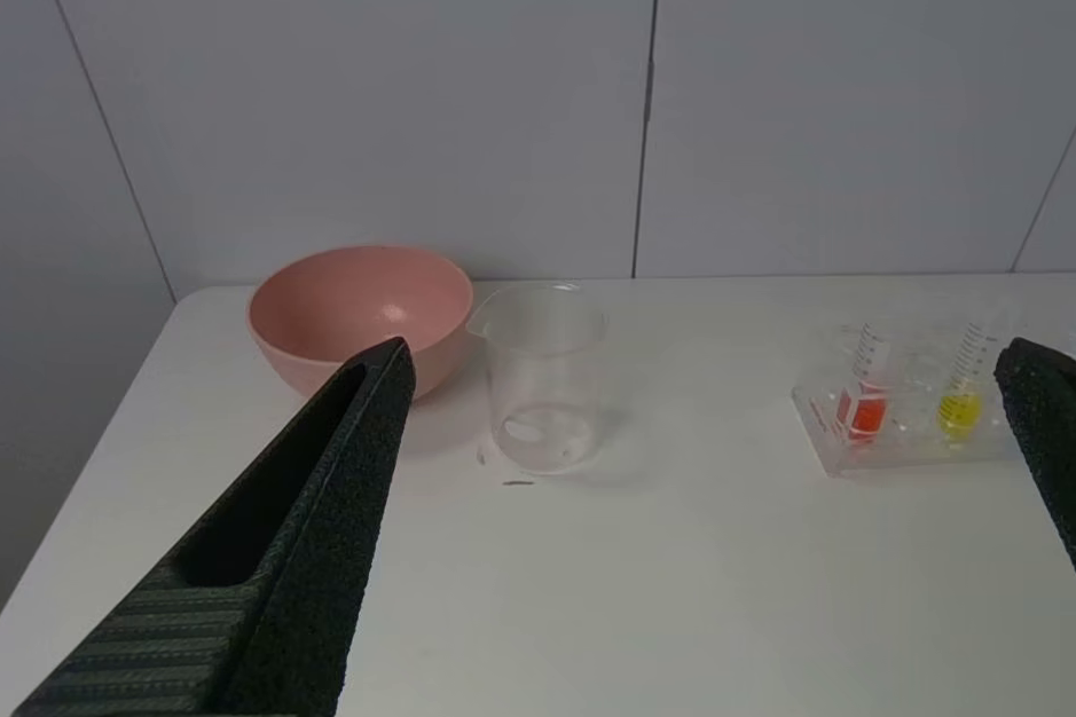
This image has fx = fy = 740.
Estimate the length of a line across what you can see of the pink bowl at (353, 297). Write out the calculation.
Real size ≈ 14.4 cm
Edges: (248, 318), (464, 323)
Apparent size = √((464 − 248)² + (323 − 318)²) = 216 px
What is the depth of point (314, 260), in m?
0.541
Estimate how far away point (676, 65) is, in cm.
57.2
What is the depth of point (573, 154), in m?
0.608
